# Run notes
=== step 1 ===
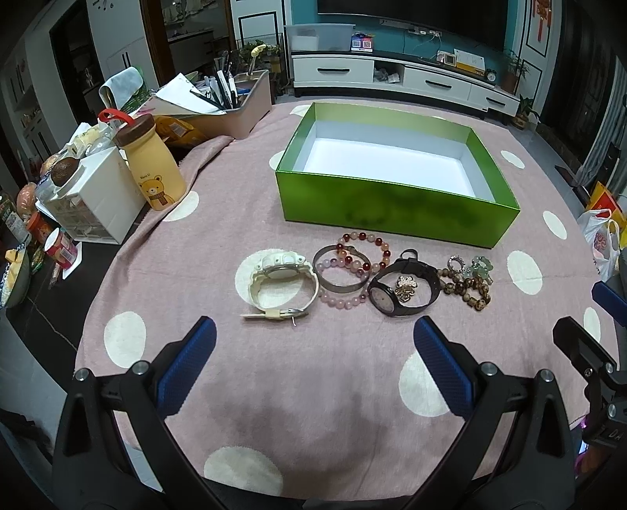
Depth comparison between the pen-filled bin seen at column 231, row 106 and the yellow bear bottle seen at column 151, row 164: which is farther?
the pen-filled bin
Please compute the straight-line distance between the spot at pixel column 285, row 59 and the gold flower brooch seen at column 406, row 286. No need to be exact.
198 cm
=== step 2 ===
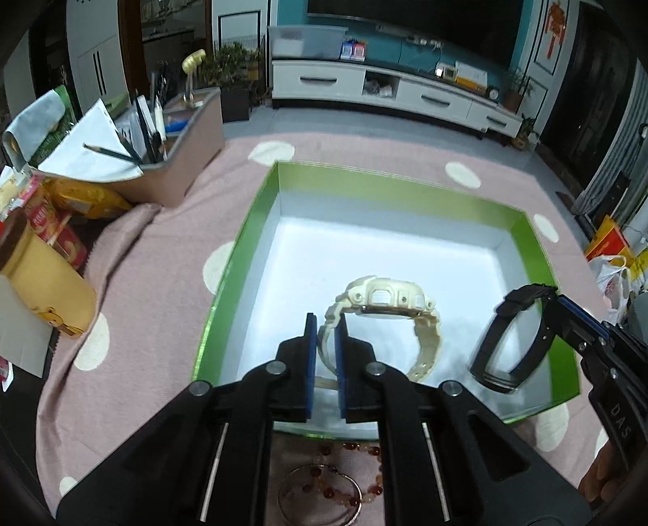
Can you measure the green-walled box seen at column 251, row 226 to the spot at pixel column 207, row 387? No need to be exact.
13 cm
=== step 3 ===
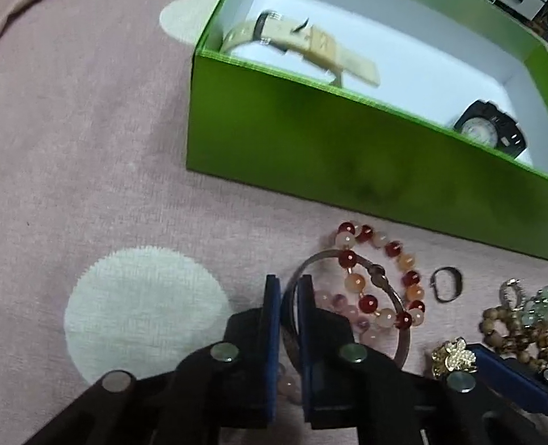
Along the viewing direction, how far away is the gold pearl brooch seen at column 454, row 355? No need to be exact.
14 cm
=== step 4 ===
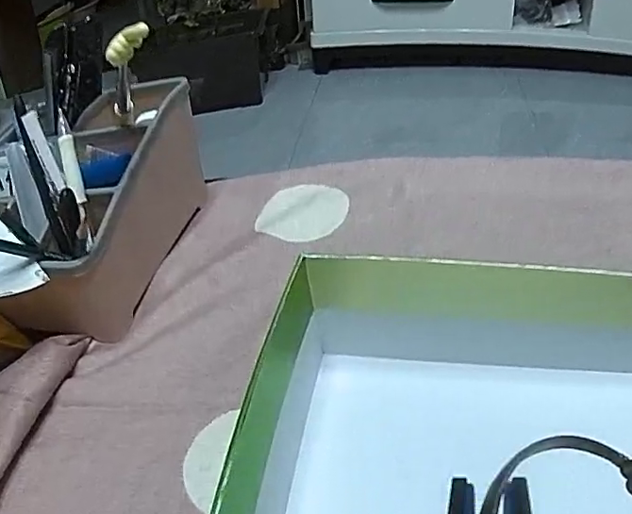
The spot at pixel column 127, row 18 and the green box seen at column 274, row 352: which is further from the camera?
the spot at pixel column 127, row 18
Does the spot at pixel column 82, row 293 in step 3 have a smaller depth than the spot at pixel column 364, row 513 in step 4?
yep
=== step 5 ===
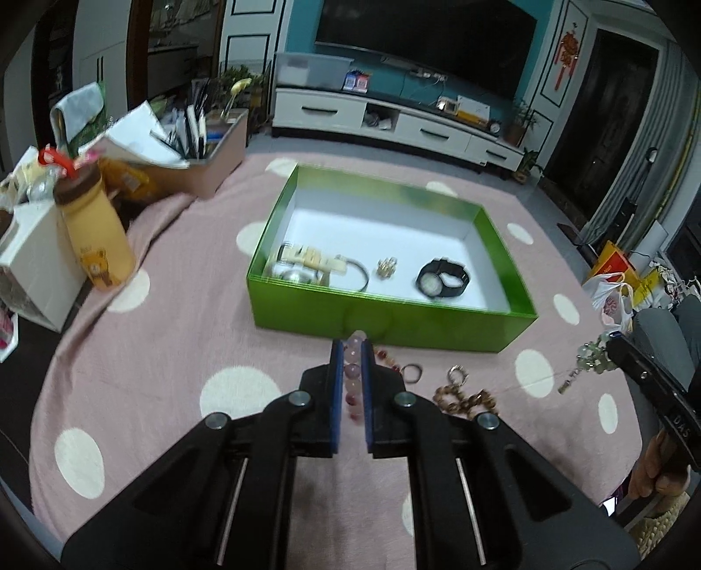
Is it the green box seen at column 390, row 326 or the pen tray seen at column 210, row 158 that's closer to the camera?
the green box
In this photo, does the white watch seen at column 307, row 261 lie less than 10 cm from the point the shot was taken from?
nope
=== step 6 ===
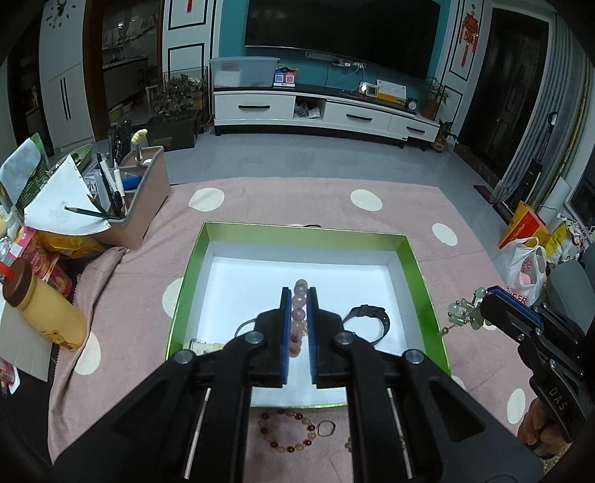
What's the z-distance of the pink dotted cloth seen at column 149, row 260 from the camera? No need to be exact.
30 cm
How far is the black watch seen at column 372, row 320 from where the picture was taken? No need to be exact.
28 cm
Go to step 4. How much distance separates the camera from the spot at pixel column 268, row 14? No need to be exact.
174 cm
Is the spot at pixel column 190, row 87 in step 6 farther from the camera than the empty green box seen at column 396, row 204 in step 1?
yep
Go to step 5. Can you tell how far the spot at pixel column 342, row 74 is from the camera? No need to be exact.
137 cm
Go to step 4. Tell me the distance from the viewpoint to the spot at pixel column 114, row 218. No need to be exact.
35 cm
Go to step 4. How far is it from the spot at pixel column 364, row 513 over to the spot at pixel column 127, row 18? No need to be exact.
329 cm
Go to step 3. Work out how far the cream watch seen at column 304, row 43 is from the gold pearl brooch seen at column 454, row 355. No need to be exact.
16 cm
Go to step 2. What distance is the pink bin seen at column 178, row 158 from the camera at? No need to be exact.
25 cm
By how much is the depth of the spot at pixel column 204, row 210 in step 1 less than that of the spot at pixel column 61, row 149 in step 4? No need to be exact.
5 cm
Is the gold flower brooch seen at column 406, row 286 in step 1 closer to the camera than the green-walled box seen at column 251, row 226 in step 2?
nope
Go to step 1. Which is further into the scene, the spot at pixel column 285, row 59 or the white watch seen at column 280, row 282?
the spot at pixel column 285, row 59
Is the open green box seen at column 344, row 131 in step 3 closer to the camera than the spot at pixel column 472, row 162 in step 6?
yep
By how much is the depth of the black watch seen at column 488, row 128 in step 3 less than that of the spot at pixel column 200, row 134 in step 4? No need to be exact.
140 cm
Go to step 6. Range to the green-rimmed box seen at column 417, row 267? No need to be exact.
26 cm
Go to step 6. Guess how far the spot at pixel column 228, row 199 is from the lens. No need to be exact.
41 cm
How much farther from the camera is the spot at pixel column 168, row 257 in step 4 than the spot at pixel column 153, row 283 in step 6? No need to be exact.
14 cm
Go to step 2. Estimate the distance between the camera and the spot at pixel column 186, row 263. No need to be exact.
22 cm
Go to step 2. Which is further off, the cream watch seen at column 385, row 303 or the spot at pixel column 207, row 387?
the cream watch seen at column 385, row 303
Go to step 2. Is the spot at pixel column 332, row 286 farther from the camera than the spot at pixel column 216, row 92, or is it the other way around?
the spot at pixel column 216, row 92
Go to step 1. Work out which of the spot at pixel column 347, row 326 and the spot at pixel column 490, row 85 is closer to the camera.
the spot at pixel column 347, row 326
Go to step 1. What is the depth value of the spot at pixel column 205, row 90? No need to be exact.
38 cm
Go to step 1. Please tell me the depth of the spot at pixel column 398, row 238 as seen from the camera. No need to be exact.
27 cm
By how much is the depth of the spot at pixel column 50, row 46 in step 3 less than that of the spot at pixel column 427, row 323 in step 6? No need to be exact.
5 cm
